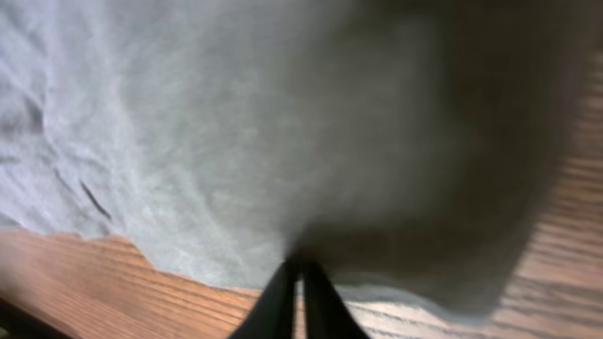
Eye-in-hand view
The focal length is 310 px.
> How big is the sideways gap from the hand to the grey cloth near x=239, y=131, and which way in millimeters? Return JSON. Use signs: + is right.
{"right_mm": -18}
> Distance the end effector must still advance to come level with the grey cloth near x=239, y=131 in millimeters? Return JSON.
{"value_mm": 18}
